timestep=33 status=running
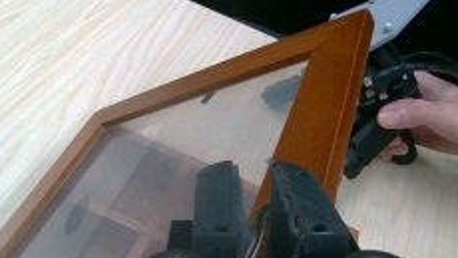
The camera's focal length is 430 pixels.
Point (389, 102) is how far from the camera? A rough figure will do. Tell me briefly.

Point (389, 102) appears at a camera distance of 34 cm.

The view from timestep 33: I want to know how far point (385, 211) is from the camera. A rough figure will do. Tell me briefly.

Point (385, 211) is at a depth of 39 cm.

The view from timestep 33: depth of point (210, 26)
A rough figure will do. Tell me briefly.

The camera depth at point (210, 26) is 51 cm.

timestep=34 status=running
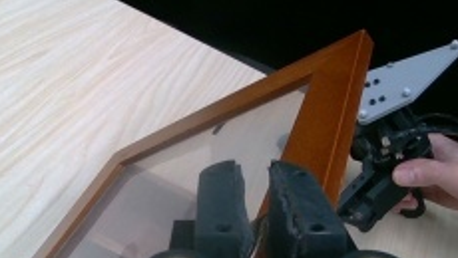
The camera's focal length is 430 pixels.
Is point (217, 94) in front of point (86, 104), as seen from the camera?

no

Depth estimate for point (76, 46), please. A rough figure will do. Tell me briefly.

Point (76, 46) has a depth from the camera of 48 cm.

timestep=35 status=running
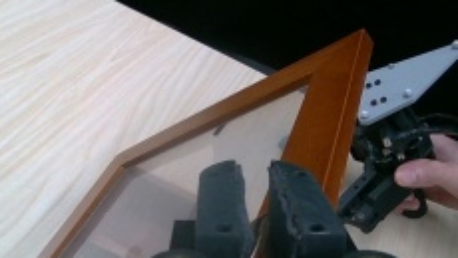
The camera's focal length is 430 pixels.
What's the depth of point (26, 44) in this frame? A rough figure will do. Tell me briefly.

Looking through the camera, point (26, 44) is about 46 cm away.

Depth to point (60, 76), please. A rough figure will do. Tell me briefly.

From the lens, point (60, 76) is about 44 cm away.

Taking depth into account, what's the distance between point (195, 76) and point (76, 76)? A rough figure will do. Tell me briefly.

Between point (195, 76) and point (76, 76), the distance is 13 cm.

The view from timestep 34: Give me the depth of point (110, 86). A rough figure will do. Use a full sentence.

Seen from the camera, point (110, 86) lies at a depth of 45 cm.

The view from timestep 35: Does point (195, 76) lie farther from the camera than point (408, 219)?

yes

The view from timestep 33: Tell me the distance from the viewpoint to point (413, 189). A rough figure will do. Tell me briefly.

Point (413, 189) appears at a camera distance of 42 cm.

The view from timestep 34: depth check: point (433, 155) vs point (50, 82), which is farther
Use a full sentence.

Measured from the camera, the farther of point (433, 155) and point (50, 82) is point (50, 82).

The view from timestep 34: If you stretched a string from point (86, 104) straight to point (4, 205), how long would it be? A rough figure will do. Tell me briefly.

The estimated distance from point (4, 205) to point (86, 104) is 14 cm.

